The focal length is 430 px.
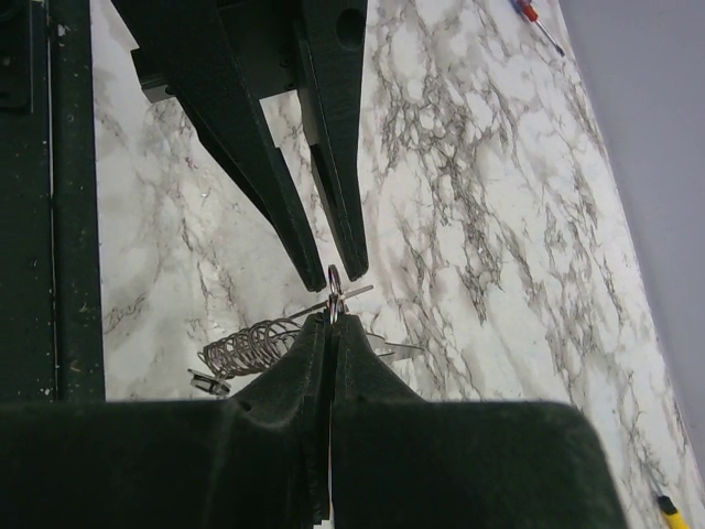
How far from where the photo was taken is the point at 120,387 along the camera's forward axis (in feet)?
1.081

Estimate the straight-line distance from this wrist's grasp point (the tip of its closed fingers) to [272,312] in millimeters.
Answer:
256

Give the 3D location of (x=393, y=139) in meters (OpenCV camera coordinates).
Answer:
(0.044, -0.150, 0.505)

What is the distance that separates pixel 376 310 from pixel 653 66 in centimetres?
57.1

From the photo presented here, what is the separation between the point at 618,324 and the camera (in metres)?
0.596

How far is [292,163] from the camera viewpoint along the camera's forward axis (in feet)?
1.444

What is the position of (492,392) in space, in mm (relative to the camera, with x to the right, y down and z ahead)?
(151, 138, 476)

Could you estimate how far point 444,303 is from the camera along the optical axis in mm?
478

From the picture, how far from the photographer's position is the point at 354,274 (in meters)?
0.153

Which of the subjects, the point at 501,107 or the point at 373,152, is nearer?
the point at 373,152

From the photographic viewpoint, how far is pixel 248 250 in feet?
1.309

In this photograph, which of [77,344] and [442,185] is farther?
[442,185]

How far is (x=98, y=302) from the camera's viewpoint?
343mm

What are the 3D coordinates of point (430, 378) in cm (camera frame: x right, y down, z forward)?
(7.7, 11.5, 44.6)

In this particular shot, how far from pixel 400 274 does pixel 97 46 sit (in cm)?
35.8

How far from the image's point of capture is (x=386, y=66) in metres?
0.529

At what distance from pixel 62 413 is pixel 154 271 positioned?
0.358 metres

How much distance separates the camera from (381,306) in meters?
0.443

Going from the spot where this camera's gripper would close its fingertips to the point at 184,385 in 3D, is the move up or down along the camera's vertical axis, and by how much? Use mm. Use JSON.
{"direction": "down", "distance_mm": 76}

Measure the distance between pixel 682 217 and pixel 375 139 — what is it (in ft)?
1.522

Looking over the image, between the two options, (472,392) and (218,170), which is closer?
(218,170)

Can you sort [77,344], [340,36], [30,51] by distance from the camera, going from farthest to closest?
[30,51] > [77,344] > [340,36]

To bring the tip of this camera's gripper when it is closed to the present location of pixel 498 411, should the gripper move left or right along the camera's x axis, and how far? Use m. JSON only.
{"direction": "right", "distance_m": 0.017}

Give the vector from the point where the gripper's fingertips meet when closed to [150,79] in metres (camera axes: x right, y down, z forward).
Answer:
(-0.067, -0.086, 0.001)

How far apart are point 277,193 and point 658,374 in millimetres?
683

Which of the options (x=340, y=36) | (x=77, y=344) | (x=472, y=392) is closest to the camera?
(x=340, y=36)

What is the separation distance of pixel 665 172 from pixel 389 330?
1.642 ft
